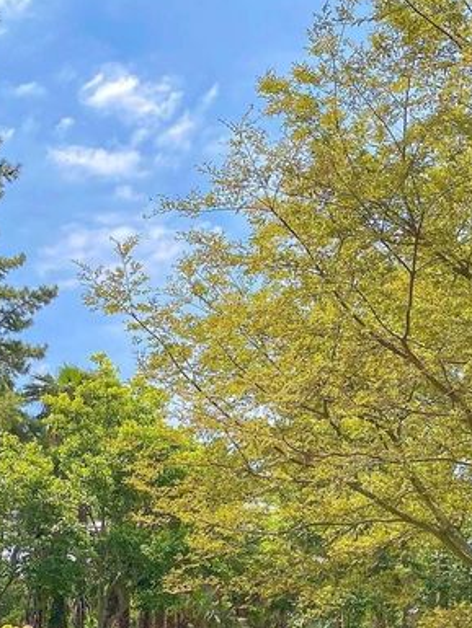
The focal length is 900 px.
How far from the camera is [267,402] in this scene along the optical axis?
4.21 metres

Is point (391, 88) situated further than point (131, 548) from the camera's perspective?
No

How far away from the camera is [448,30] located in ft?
12.3

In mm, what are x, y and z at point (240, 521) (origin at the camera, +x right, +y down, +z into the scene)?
(26, 1153, 4881)

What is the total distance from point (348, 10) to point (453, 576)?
12.9 metres

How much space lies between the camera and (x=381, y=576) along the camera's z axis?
7.29 m

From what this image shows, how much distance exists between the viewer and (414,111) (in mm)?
3763

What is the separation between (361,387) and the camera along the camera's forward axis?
12.8 ft

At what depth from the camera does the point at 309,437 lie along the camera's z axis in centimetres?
419

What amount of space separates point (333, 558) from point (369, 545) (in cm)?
25

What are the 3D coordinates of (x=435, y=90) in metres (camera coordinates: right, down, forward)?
(0.81, -0.89, 3.73)

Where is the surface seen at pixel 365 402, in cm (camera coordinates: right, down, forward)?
(55, 38, 376)

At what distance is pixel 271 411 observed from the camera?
441cm

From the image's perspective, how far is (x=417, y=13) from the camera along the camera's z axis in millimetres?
3756

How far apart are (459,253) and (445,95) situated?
673 millimetres

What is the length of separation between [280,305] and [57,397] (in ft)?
40.3

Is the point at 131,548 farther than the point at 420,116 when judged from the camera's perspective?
Yes

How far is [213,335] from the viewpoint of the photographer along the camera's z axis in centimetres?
440

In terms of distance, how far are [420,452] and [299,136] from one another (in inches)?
56.0

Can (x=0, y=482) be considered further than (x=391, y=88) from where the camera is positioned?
Yes

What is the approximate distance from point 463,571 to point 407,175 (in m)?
12.4
